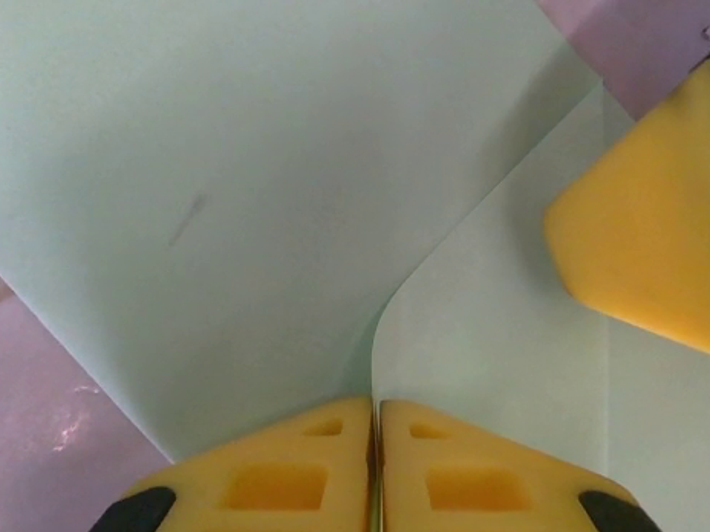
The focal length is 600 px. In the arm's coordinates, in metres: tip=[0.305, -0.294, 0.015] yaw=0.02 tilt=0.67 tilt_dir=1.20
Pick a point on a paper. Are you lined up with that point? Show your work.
Paper: at (213, 78)
Going straight down, the gripper lands at: (372, 427)
Error right in the picture ~ -0.027 m
Error up in the picture ~ 0.055 m
Picture right, in the arm's axes = (cos(yaw), sin(yaw)) = (cos(0.02), sin(0.02)) = (1.000, 0.020)
Picture up, in the arm's axes = (-sin(yaw), cos(yaw)) = (-0.020, 1.000)
Move = error right * picture right + error up * picture up = -0.027 * (1.000, 0.020) + 0.055 * (-0.020, 1.000) = (-0.028, 0.054) m
New position = tip + move = (0.305, -0.294) + (-0.028, 0.054) = (0.277, -0.240) m
Distance to move = sqrt((-0.028)**2 + 0.054**2) = 0.061 m
Lined up (within 0.02 m)? 0.061 >= 0.02, so no
